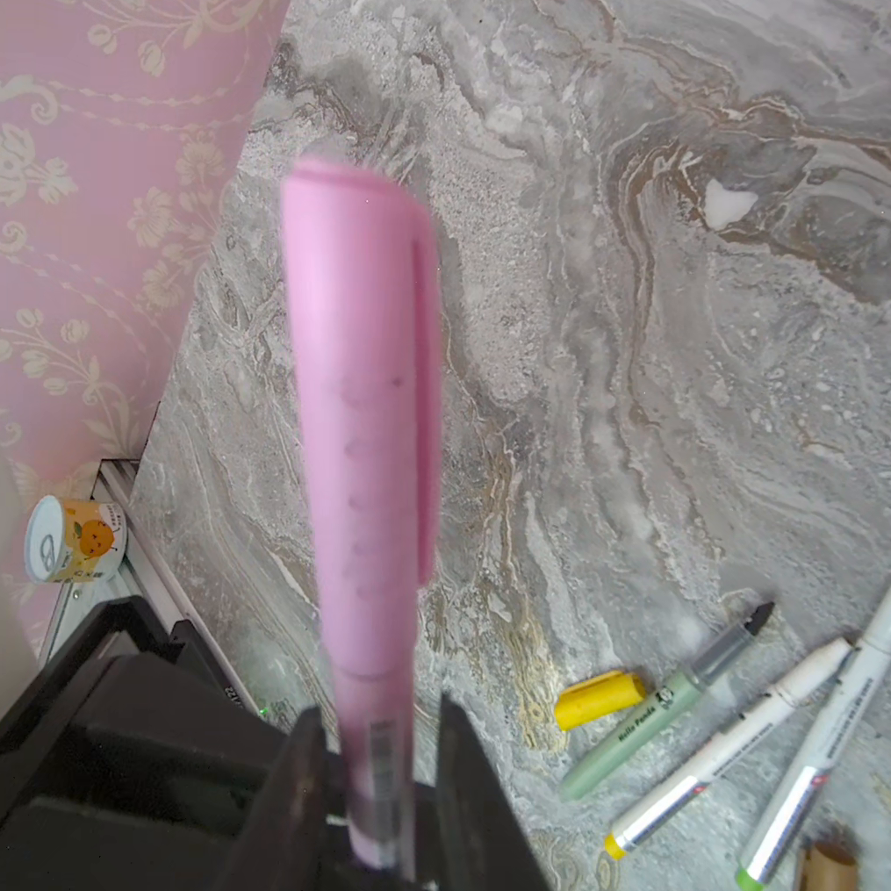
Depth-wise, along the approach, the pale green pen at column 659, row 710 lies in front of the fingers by 101 mm.
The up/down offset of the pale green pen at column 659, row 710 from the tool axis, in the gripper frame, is 128 mm down.
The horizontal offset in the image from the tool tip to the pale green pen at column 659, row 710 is 118 mm to the right.
